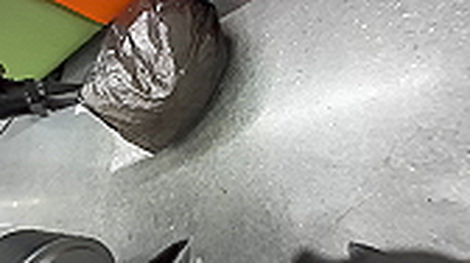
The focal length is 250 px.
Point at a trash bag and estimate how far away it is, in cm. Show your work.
Location: (149, 88)
Opposite edges: (104, 39), (211, 93)
Apparent size = sqrt((211 - 104)^2 + (93 - 39)^2) = 120 px
Real size: about 24.1 cm
Depth = focal length * real size / apparent size = 250 * 24.1 / 120 = 50.2 cm
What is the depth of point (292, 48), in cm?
52.9
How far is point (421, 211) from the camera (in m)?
0.368
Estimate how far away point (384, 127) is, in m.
0.411
